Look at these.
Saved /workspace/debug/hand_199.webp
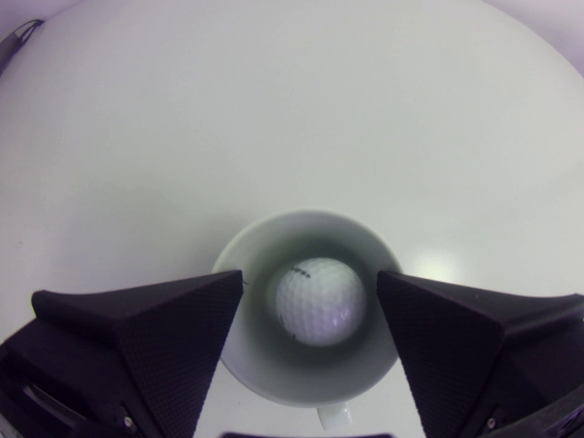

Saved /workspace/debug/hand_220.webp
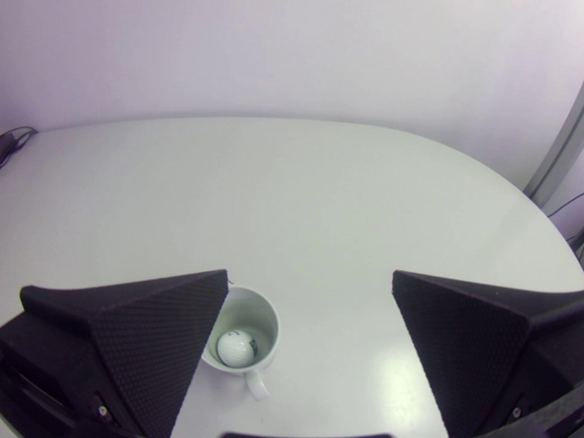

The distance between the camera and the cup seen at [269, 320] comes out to 24.9 cm.
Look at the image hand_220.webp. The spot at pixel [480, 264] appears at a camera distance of 37.9 cm.
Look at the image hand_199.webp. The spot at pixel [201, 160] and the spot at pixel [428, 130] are 20.7 cm apart.
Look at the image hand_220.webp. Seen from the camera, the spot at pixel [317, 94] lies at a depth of 59.0 cm.
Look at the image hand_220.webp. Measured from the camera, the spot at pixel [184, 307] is 8.0 cm away.
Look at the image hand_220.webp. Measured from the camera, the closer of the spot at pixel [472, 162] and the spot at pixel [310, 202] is the spot at pixel [310, 202].
